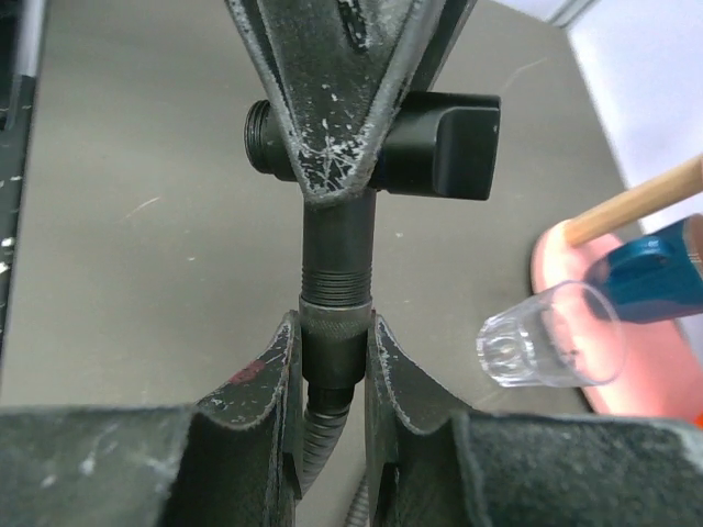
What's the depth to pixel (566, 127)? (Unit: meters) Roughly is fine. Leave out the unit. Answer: 0.61
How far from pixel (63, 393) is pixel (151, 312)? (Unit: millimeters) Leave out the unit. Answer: 66
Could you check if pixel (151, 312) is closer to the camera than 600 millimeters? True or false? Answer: True.
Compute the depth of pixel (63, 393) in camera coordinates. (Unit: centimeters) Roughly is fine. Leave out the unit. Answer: 25
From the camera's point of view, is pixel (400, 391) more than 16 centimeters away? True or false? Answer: False.
